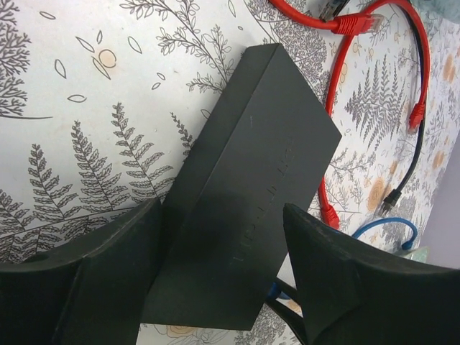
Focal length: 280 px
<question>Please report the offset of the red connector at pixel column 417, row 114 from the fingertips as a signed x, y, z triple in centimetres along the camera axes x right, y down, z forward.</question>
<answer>(25.5, -9.7, 21.5)</answer>
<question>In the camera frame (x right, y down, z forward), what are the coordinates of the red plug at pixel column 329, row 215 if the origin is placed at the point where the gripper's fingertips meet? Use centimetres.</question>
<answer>(10.5, 2.2, 12.9)</answer>
